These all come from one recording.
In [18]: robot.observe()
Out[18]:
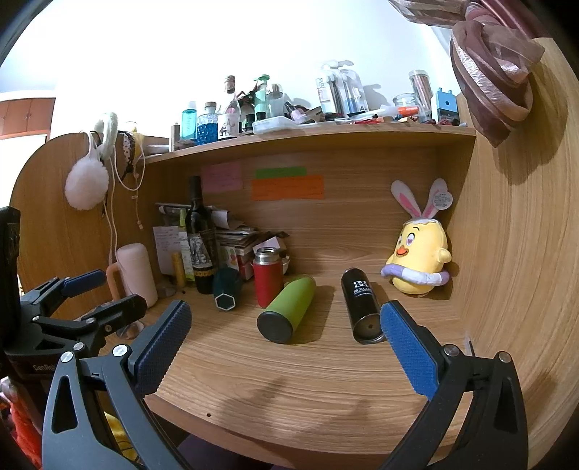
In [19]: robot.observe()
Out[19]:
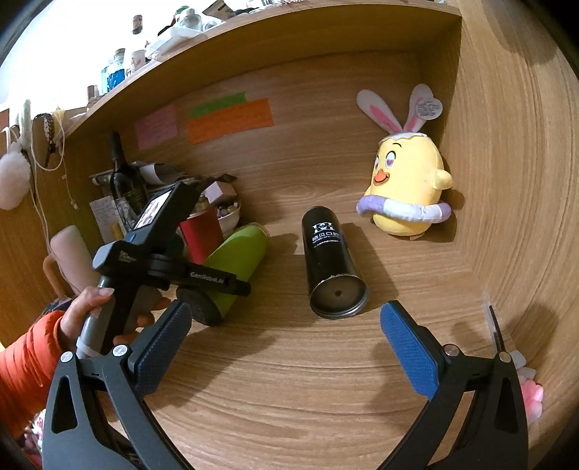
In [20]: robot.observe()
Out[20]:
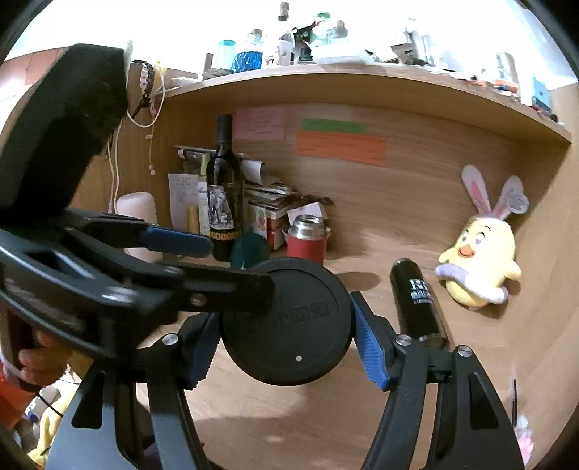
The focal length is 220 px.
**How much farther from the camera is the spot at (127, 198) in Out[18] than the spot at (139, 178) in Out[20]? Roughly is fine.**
7 centimeters

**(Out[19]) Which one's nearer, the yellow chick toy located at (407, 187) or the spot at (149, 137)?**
the yellow chick toy located at (407, 187)

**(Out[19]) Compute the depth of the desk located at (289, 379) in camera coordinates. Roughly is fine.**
18 centimeters

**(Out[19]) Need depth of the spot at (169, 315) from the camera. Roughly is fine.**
9 centimeters

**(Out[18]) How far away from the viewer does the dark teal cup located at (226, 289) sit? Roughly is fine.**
45 centimeters

